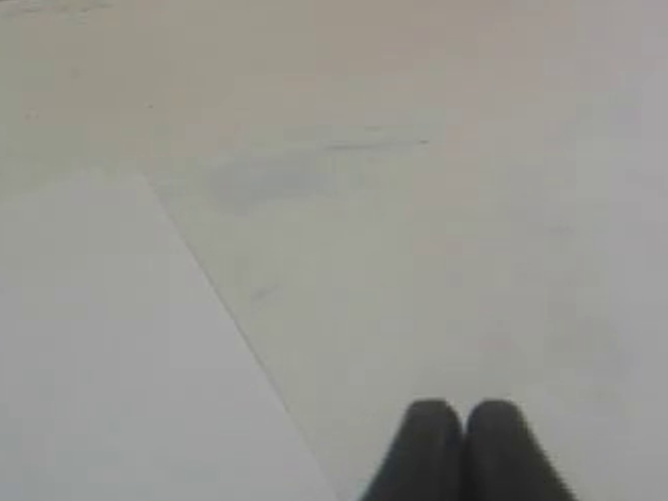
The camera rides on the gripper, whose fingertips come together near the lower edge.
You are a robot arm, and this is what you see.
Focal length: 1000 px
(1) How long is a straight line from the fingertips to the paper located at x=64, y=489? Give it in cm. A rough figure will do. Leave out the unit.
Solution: 26
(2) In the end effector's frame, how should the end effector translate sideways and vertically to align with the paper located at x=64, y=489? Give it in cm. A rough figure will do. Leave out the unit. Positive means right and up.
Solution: (-13, -13)
